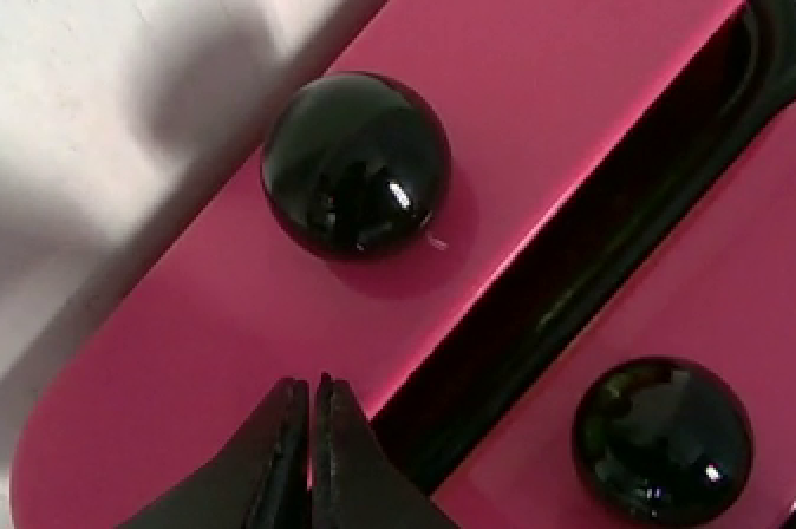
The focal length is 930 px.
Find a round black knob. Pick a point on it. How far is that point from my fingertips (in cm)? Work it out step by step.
Where the fingertips would meet: pixel (311, 395), depth ≈ 14.9 cm
Round black knob: pixel (357, 147), depth ≈ 14.3 cm
Forward = object depth - fingertip depth = 14.3 - 14.9 = -0.6 cm
Right of the fingertips ≈ 0.7 cm
Down from the fingertips ≈ -3.9 cm
Distance = √(forward² + right² + down²) = √((-0.6)² + 0.7² + (-3.9)²) = 4.0 cm
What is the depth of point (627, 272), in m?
0.184
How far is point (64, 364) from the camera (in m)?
0.185
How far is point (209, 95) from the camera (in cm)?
16.3
